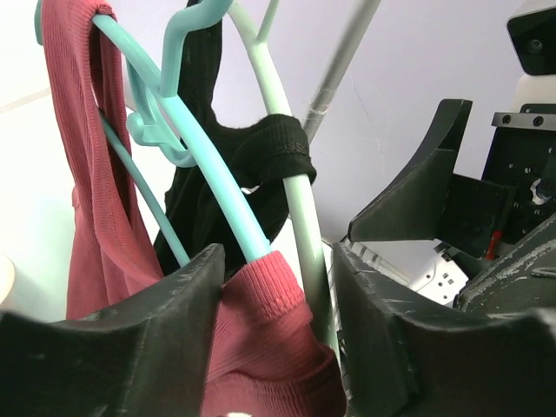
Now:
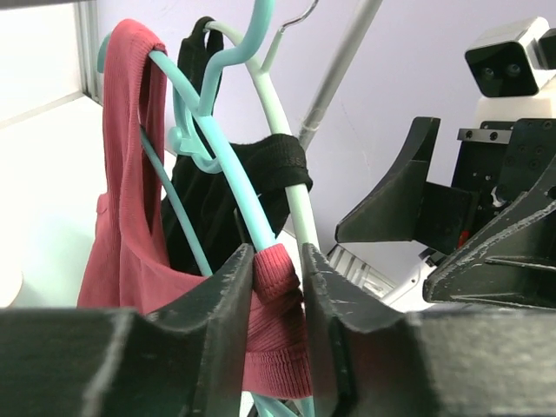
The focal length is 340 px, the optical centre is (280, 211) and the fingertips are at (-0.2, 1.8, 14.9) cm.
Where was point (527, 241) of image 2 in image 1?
out of view
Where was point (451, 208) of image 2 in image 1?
[481, 205]
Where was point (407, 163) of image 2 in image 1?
[432, 152]
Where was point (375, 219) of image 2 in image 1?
[393, 215]
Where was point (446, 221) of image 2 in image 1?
[475, 219]
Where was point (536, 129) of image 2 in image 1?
out of view
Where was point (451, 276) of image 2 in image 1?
[489, 292]
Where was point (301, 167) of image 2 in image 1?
[302, 154]
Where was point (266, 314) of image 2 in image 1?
[264, 337]
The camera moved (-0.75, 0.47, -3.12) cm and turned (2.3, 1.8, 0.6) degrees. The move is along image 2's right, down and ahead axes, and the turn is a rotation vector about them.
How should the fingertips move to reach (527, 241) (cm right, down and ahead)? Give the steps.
Match in image 1: out of view, so can't triangulate
Depth by eye ≈ 18.3 cm
Right of the camera = (x - centre x) × depth / focal length = (527 - 280) × 18.3 / 340 = 13.3 cm
Down from the camera = (y - centre y) × depth / focal length = (241 - 211) × 18.3 / 340 = 1.6 cm
Offset = (right, down, depth) - fingertips = (13.3, 1.6, 18.3) - (-0.2, 1.8, 14.9) = (13.5, -0.2, 3.4) cm
Would the fingertips close on that exact spot? no
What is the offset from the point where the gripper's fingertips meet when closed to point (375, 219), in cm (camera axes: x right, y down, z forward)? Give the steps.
Match in image 1: (393, 215)
Lens distortion: small
Without the rotation = (393, 215) rotated by (-2.3, -1.8, -0.6) degrees = (381, 227)
Parallax in y = 227 - 219 = 8 px, too small to triangulate
Depth by eye ≈ 26.6 cm
Right of the camera = (x - centre x) × depth / focal length = (375 - 280) × 26.6 / 340 = 7.4 cm
Down from the camera = (y - centre y) × depth / focal length = (219 - 211) × 26.6 / 340 = 0.6 cm
Offset = (right, down, depth) - fingertips = (7.4, 0.6, 26.6) - (-0.2, 1.8, 14.9) = (7.6, -1.2, 11.7) cm
Would the fingertips close on that exact spot? no
